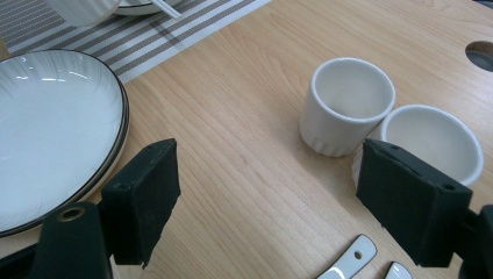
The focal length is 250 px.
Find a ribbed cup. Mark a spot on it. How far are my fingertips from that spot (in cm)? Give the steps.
Where the fingertips would meet: at (265, 158), depth ≈ 11.2 cm
Ribbed cup: at (348, 105), depth ≈ 23.2 cm
Forward = object depth − fingertip depth = 23.2 − 11.2 = 12.0 cm
Right of the fingertips ≈ 8.6 cm
Down from the fingertips ≈ -4.0 cm
Distance = √(forward² + right² + down²) = √(12.0² + 8.6² + (-4.0)²) = 15.3 cm
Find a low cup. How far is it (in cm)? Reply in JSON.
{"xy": [429, 142], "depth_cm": 19.0}
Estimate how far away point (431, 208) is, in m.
0.066
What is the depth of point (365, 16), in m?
0.325
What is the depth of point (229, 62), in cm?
29.4
